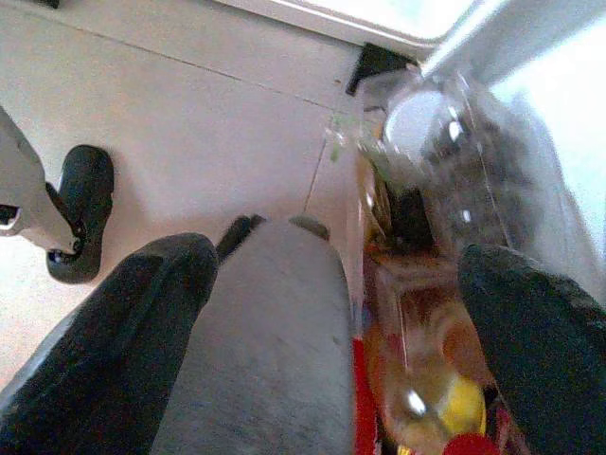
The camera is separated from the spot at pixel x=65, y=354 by 59 millimetres.
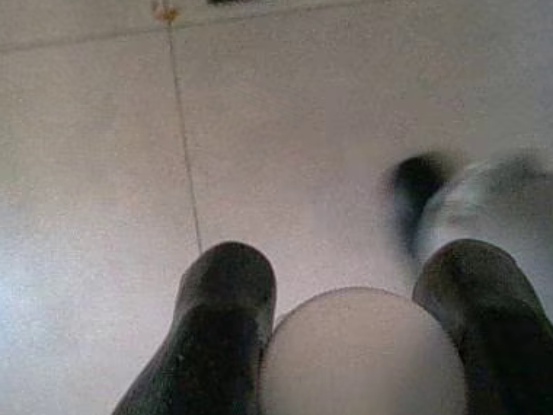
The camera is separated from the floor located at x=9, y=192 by 628 millimetres.
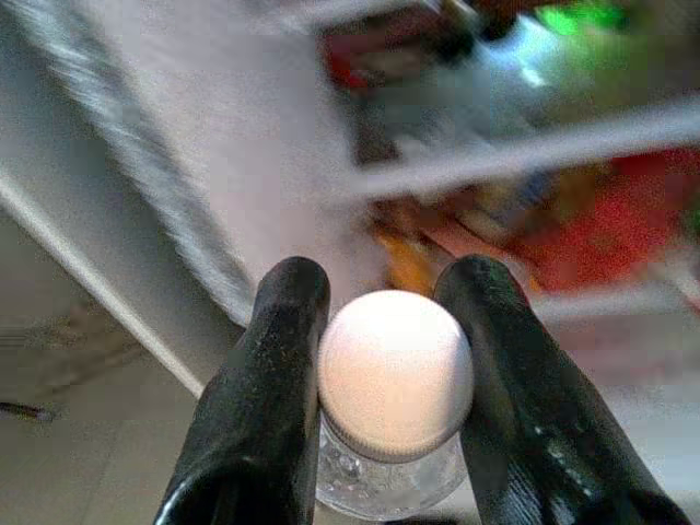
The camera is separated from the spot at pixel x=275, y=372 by 63 millimetres.
